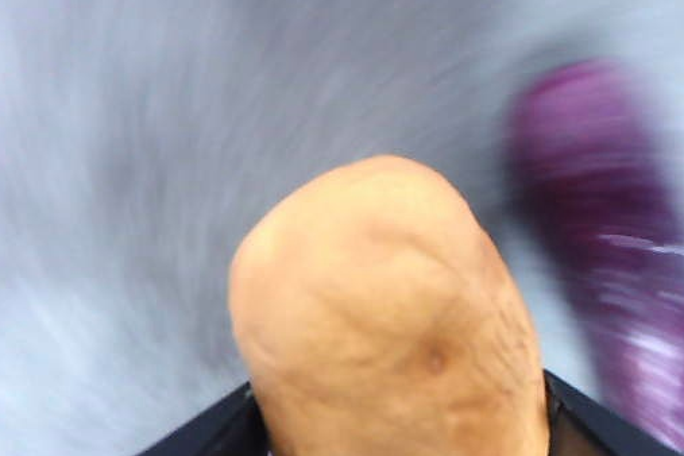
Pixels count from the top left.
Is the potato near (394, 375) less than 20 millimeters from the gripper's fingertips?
nope
